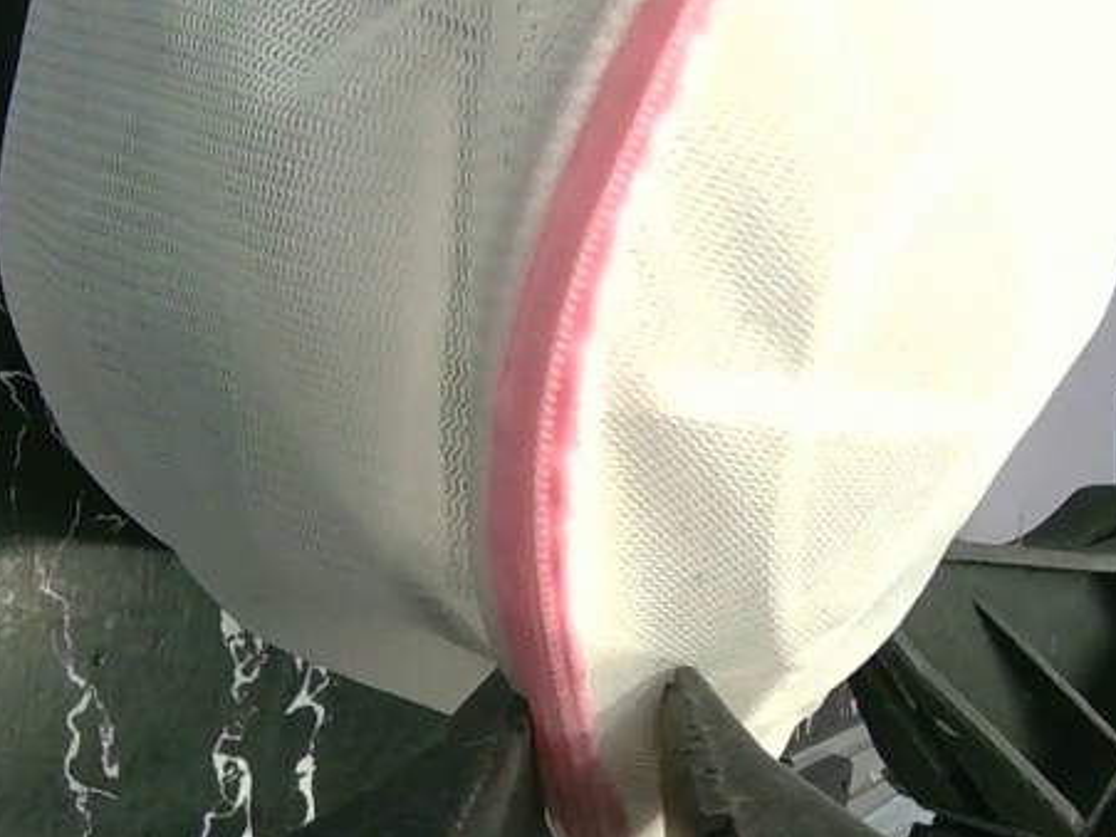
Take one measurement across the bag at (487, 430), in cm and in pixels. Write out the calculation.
True span: about 13.9 cm
Edges: (65, 430), (1023, 430)
Apparent span = 1023 - 65 = 958 px
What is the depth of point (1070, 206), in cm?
14.1
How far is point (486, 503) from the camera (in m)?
0.11
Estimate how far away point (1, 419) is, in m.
0.20
